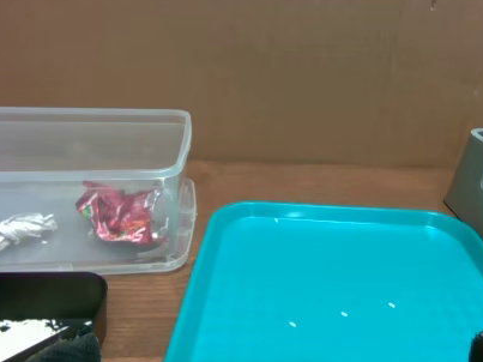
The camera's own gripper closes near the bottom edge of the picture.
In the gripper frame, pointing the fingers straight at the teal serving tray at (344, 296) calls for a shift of 5.4 cm right and 15.6 cm down.
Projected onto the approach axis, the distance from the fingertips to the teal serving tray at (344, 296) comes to 21.2 cm.
